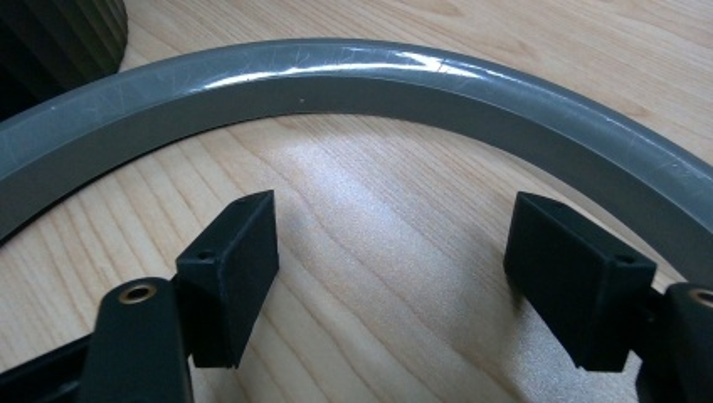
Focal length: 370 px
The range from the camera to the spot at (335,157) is 5 in.
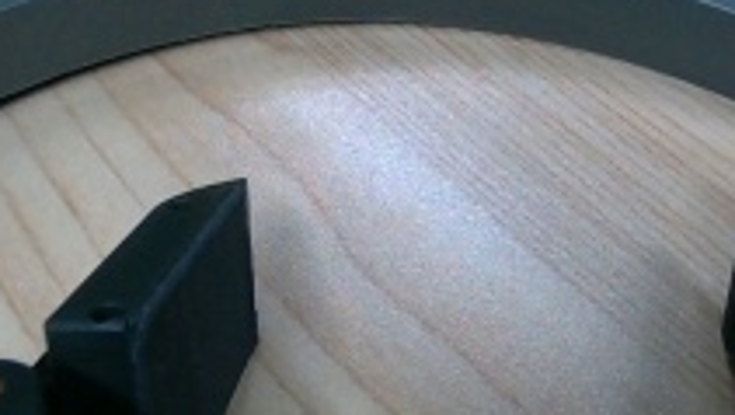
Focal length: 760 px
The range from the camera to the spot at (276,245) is 5 in.
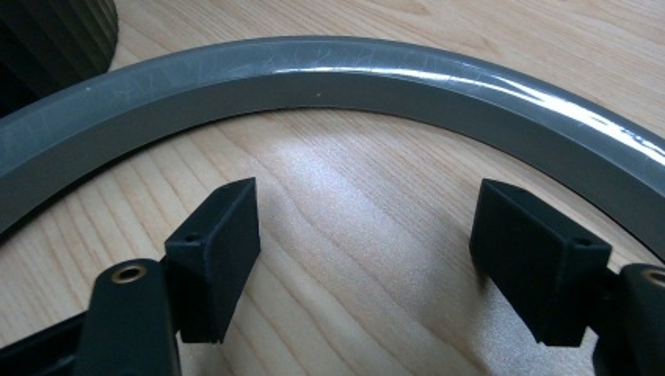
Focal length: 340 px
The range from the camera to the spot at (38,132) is 4 in.
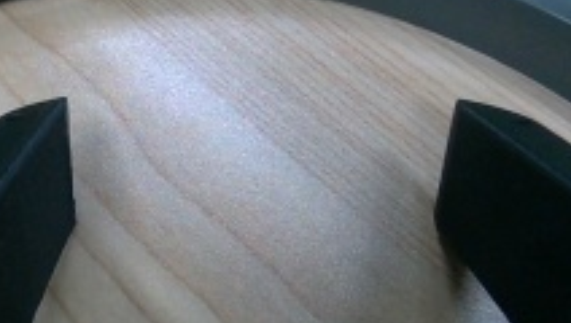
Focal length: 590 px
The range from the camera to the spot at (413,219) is 4 in.
